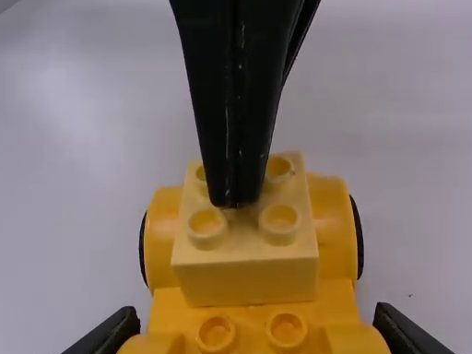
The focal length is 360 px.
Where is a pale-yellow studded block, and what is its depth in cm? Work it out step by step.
Location: (249, 277)
Edge pixels: (176, 235), (314, 225)
Apparent size = sqrt((314 - 176)^2 + (235 - 225)^2) = 138 px
Real size: about 3.3 cm
Distance = focal length * real size / apparent size = 360 * 3.3 / 138 = 8.6 cm
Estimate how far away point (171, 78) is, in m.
0.22
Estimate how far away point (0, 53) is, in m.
0.27
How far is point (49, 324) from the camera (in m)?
0.11
